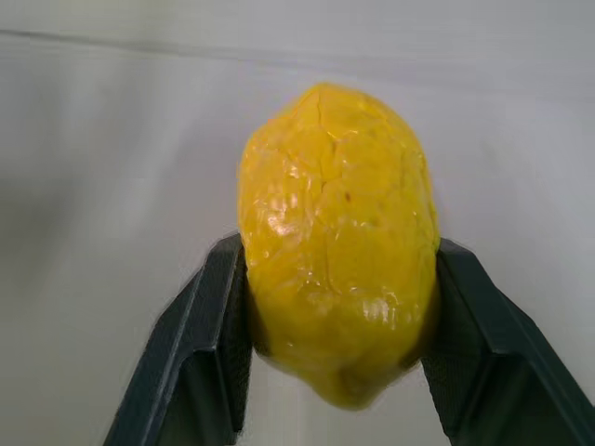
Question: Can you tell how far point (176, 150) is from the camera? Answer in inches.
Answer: 6.0 in

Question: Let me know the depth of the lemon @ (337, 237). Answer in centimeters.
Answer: 6.2 cm

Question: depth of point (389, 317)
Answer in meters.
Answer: 0.062 m

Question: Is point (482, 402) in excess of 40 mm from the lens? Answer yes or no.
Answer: yes

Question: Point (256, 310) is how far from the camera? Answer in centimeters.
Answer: 7.0 cm

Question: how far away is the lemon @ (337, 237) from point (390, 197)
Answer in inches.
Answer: 0.5 in

